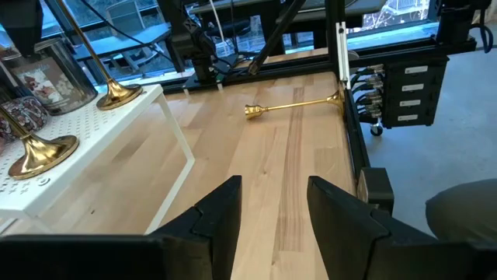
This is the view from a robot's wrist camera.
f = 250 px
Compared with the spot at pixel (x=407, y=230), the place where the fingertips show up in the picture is higher.
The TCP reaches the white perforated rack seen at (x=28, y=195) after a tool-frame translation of 20.7 cm left, 6.4 cm down and 9.3 cm forward.
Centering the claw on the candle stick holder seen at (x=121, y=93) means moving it 19.2 cm left and 0.0 cm up.
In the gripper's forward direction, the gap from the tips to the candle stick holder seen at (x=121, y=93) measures 25.5 cm.
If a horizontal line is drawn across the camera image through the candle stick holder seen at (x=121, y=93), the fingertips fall below it.
